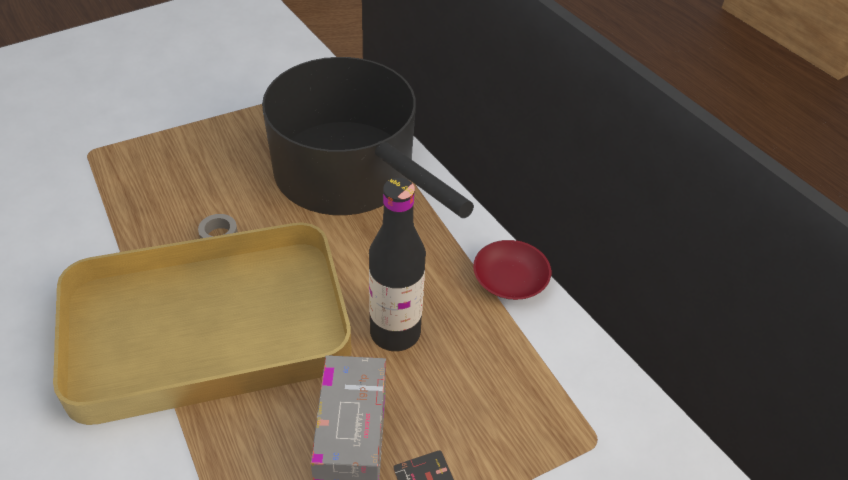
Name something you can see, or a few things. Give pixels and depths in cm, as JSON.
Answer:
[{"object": "bowl", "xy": [512, 269], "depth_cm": 99.8}, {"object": "pot", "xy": [345, 121], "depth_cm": 117.9}]

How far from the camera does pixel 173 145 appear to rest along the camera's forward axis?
113.5 centimetres

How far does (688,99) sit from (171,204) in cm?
69.1

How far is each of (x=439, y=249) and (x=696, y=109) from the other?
14.63 inches

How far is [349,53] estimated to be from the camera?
1845 mm

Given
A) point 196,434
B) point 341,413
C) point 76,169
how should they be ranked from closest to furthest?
point 341,413
point 196,434
point 76,169

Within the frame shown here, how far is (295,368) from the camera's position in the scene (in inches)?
33.76

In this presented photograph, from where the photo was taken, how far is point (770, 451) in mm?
1122

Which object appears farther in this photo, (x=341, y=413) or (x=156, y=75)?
(x=156, y=75)

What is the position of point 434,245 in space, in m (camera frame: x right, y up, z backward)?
(0.014, -0.007, -1.025)

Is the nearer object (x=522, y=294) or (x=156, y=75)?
(x=522, y=294)

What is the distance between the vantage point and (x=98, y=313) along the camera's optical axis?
92.6 centimetres

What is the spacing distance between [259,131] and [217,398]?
45.1 centimetres

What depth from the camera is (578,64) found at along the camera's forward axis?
114.7 centimetres

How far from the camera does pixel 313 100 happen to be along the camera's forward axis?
1.138 metres

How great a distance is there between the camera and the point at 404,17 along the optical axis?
1523mm

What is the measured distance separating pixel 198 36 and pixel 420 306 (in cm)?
71.5

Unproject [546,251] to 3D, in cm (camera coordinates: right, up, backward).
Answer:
(22.0, -2.1, -141.9)
